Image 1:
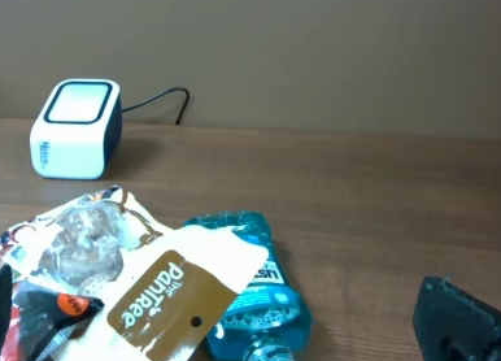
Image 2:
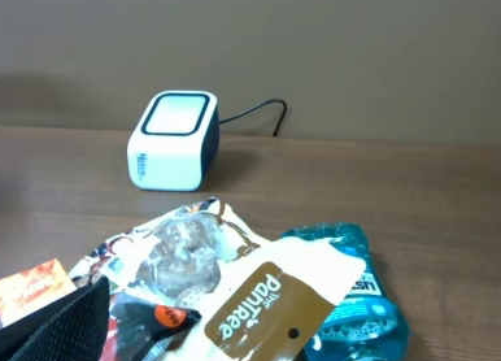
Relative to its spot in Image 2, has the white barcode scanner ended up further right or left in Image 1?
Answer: left
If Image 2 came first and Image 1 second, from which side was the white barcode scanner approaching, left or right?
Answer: right
